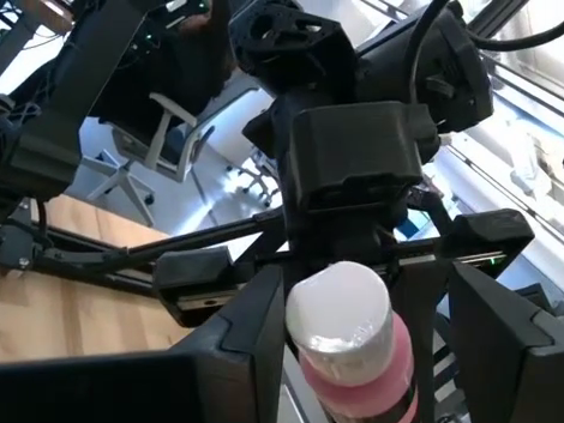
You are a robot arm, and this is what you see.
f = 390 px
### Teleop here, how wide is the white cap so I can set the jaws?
about 2.3 cm

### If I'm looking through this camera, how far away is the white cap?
about 9.4 cm

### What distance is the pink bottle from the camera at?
about 8.9 cm

